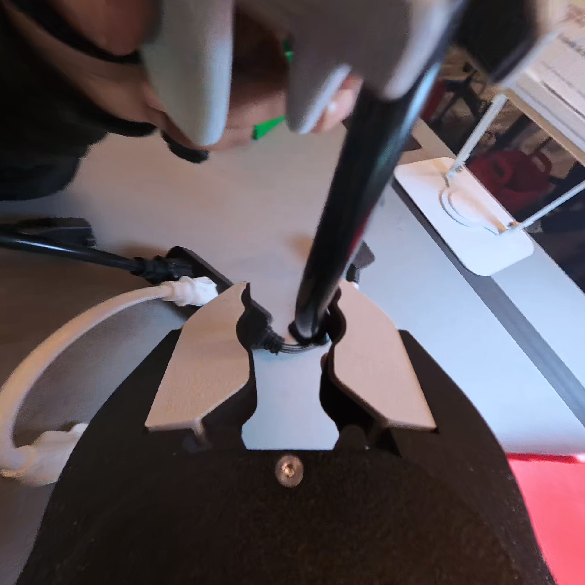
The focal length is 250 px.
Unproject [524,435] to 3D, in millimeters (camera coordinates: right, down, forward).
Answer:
(250, 154, 265)

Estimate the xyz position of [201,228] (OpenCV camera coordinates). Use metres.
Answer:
(-0.108, -0.076, 0.290)

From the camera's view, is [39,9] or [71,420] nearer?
[39,9]

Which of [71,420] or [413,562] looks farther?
[71,420]

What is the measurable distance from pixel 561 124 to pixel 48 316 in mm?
528

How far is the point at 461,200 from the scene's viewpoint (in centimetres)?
40.3

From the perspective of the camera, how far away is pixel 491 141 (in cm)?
201.1

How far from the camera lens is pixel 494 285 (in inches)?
13.81

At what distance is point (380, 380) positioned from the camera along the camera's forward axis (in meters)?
0.071

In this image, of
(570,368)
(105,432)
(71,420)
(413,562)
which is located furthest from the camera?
(570,368)

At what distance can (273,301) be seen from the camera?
0.885 feet

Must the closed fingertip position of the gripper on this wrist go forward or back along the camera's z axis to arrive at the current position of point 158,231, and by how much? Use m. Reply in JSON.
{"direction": "forward", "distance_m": 0.133}

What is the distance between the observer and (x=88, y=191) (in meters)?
0.280

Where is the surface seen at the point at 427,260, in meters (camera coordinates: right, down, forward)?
(0.189, -0.044, 0.345)

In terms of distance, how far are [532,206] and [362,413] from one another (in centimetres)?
222.1

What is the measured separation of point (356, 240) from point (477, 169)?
6.052ft

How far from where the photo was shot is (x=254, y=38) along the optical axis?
85mm

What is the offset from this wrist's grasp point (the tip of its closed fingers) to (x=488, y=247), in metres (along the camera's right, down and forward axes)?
(0.303, -0.061, 0.234)

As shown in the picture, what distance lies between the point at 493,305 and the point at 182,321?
394mm

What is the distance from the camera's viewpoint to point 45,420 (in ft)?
0.617

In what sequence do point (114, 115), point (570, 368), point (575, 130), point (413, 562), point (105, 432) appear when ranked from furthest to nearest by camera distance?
point (570, 368) > point (575, 130) > point (114, 115) > point (105, 432) > point (413, 562)

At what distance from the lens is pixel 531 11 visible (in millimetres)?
28

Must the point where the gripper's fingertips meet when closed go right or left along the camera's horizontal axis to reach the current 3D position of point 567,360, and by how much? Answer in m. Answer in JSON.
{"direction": "right", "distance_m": 0.361}

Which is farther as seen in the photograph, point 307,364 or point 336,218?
point 307,364

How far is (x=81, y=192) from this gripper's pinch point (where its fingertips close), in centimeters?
29.3

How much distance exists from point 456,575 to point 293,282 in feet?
0.838

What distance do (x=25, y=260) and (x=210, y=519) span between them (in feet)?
1.039
